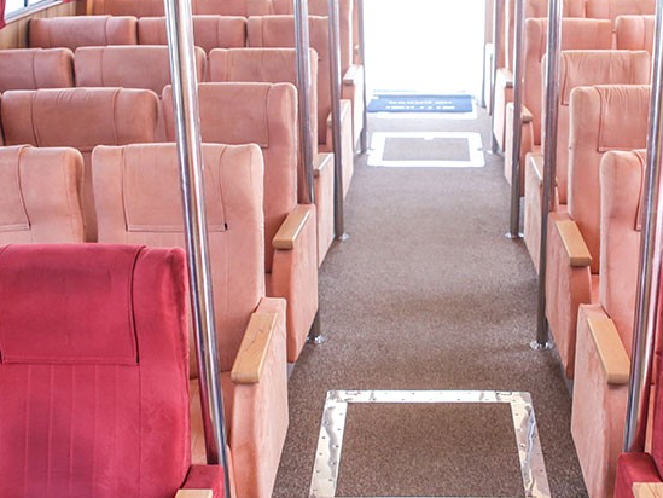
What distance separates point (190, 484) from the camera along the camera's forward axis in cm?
234

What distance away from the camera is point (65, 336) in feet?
7.60

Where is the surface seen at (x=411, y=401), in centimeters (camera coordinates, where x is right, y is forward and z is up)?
(30, 391, -57)

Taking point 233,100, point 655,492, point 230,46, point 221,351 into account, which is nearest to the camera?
point 655,492

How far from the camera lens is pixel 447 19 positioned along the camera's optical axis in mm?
12991

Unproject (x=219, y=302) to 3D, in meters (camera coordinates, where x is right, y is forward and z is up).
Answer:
(-0.34, 3.28, -0.17)

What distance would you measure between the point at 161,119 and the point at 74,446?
2.14m

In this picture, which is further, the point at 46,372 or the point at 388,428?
the point at 388,428

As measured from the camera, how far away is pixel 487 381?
4042 mm

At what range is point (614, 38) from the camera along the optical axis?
6.02m

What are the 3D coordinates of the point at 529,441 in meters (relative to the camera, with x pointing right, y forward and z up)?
(0.69, 3.60, -0.67)

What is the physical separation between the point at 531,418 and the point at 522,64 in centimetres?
225

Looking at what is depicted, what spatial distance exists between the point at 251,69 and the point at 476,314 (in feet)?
5.25

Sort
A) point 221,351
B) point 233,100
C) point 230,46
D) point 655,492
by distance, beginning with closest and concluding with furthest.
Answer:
point 655,492
point 221,351
point 233,100
point 230,46

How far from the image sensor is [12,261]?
2.31m

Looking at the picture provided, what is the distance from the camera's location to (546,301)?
4.17 meters

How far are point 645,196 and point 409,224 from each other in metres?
3.65

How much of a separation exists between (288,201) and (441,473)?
1.23m

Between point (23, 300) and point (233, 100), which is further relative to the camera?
point (233, 100)

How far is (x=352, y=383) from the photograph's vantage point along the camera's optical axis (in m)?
4.07

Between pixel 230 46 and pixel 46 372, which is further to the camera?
pixel 230 46

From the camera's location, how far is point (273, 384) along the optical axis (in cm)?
312

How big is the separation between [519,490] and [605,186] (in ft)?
3.32
